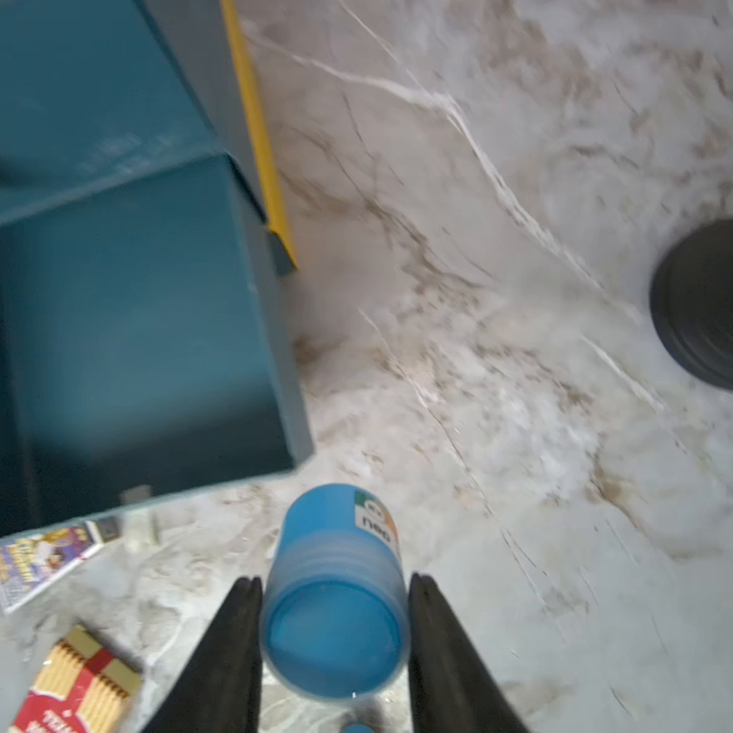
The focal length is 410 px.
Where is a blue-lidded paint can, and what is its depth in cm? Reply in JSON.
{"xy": [335, 624], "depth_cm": 8.8}
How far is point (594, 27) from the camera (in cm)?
32.4
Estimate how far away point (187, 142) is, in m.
0.173
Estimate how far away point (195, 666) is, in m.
0.068
